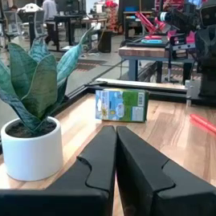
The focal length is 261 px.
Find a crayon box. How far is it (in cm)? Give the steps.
Position in the image: (122, 104)
Opposite edges: (95, 104), (147, 106)
Apparent size = √((147 − 95)² + (106 − 104)²) = 52 px
Physical size ≈ 12.2 cm
Depth = focal length × physical size / apparent size = 261 × 12.2 / 52 = 61.2 cm
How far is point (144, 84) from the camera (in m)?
0.865
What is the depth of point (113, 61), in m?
4.813
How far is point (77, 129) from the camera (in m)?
0.582
